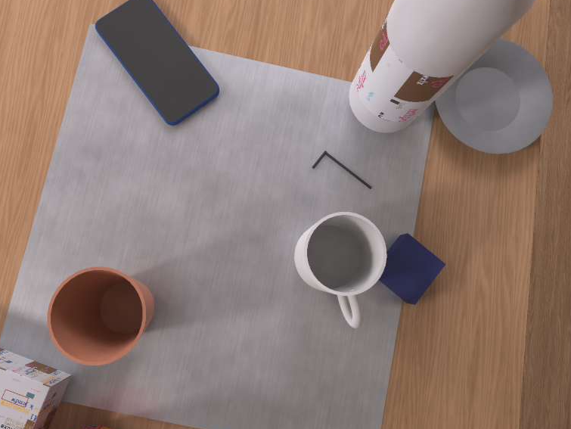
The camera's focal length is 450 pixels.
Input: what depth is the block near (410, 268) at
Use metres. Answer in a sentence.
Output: Relative to the camera, the block near (410, 268) sits at a depth of 0.495 m.
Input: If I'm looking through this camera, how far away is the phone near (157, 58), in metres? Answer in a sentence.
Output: Looking through the camera, the phone near (157, 58) is about 0.525 m away.
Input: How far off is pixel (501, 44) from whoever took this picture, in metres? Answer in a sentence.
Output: From where the picture was taken, pixel (501, 44) is about 0.549 m away.
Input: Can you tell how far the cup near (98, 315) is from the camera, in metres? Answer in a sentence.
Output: In camera coordinates, the cup near (98, 315) has a depth of 0.483 m.
